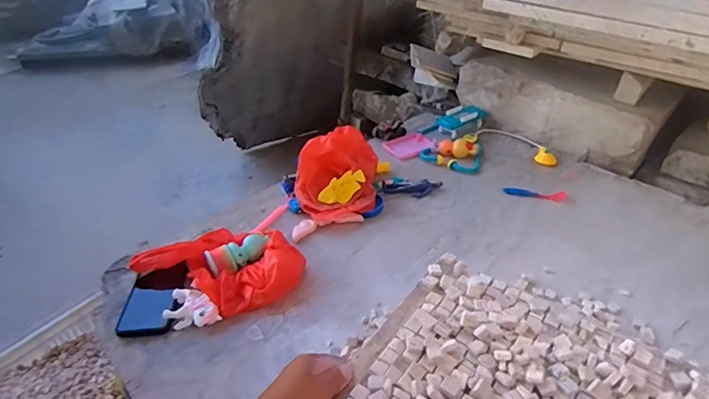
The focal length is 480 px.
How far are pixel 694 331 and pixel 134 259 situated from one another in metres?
0.867

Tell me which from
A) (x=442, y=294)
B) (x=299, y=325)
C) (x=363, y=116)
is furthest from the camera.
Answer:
(x=363, y=116)

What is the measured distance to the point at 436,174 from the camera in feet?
3.622

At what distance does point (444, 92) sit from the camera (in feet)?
5.050

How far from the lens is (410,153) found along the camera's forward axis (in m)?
1.188

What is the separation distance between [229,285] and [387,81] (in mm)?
1080

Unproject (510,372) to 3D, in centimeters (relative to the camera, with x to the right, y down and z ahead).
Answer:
(15.1, 16.7, 46.3)

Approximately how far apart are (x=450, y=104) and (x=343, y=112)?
397mm

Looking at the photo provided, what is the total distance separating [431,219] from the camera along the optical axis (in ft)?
3.161

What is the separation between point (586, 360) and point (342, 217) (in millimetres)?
552

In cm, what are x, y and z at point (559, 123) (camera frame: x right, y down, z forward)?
(49.7, -18.4, 116.5)

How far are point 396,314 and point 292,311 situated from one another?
10.85 inches

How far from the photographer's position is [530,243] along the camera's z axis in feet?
2.903

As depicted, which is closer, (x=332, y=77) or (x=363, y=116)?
(x=363, y=116)

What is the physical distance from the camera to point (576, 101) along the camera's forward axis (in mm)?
1126

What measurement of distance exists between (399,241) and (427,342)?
41.5 centimetres

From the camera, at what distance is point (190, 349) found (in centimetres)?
69.4

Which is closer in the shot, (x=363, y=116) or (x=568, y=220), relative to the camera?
(x=568, y=220)

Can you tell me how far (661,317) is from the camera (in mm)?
720

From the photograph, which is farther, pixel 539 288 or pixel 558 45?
pixel 558 45

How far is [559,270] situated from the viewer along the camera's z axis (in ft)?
2.696

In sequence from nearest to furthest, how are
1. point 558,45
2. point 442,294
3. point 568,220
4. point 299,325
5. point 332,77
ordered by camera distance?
point 442,294 < point 299,325 < point 568,220 < point 558,45 < point 332,77

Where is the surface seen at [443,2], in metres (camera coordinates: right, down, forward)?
(0.205, -0.456, 1.110)
